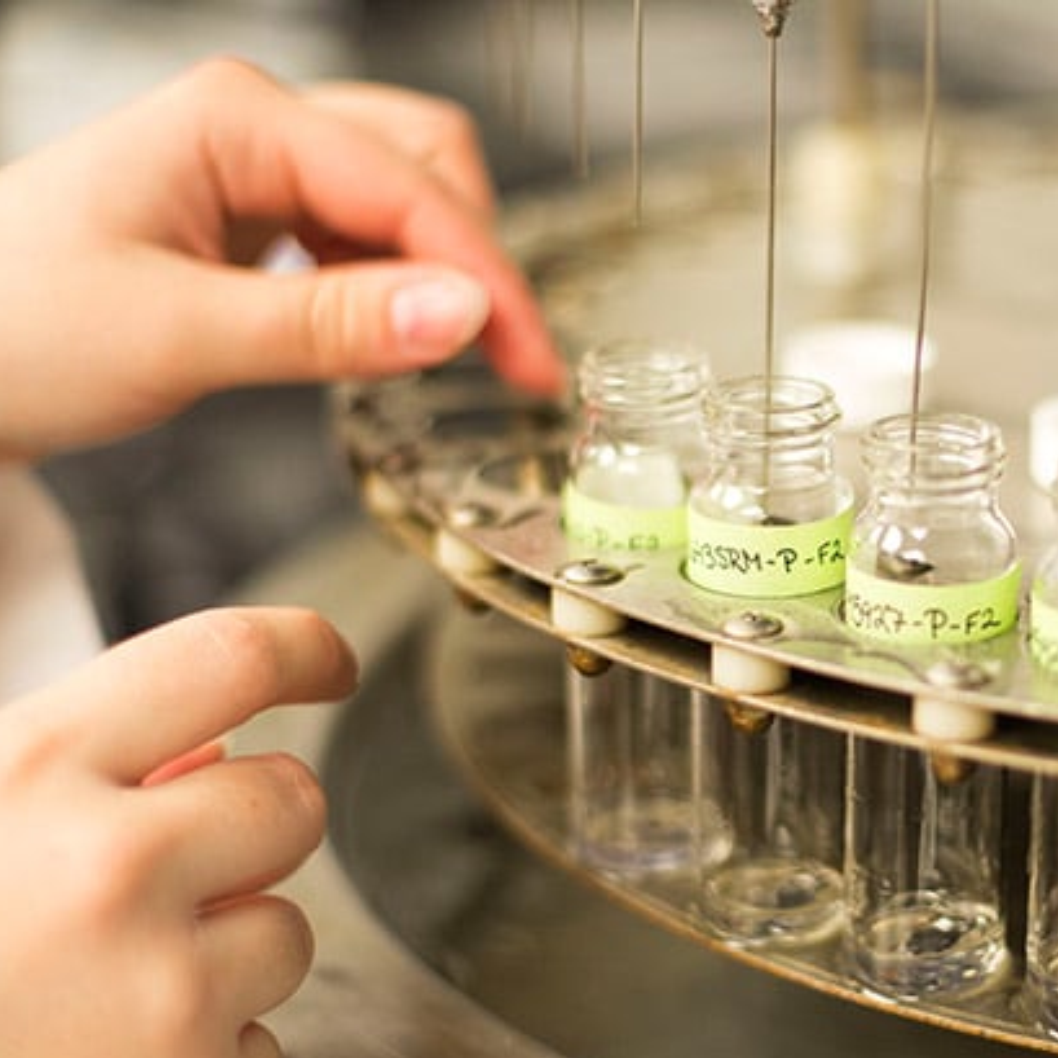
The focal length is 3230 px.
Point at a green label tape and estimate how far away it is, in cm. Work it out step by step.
Pixel: (929, 609)
Opposite edges: (842, 606), (1015, 609)
Size in the image = √((1015 − 842)² + (609 − 606)²) = 173 px
Real size ≈ 2.6 cm
Distance = focal length × real size / size in the image = 3230 × 2.6 / 173 = 48.5 cm
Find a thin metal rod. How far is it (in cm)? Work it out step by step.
Pixel: (772, 205)
Opposite edges: (766, 402), (777, 37)
Size in the image = √((777 − 766)² + (402 − 37)²) = 365 px
Real size ≈ 5.8 cm
Distance = focal length × real size / size in the image = 3230 × 5.8 / 365 = 51.3 cm
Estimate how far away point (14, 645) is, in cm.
65.0
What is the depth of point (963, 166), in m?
0.83
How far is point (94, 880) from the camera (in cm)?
47.6
